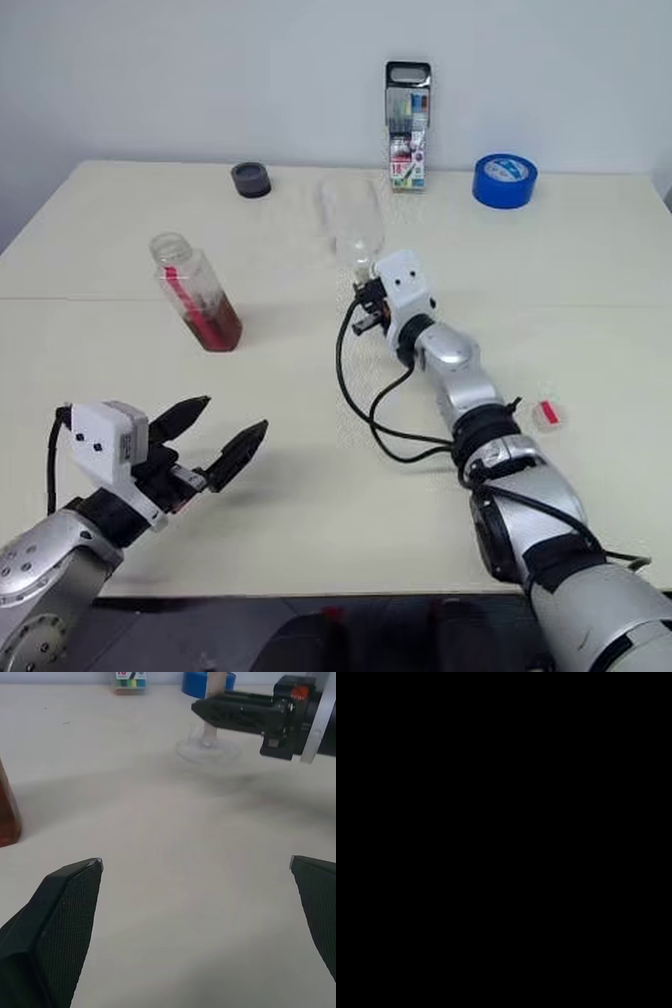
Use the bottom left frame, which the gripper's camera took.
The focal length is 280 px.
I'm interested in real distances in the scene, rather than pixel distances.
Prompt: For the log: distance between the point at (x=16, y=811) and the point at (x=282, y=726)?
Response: about 22.1 cm

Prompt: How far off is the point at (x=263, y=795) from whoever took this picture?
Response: about 30.7 cm

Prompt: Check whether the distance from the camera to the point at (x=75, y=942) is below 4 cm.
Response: no

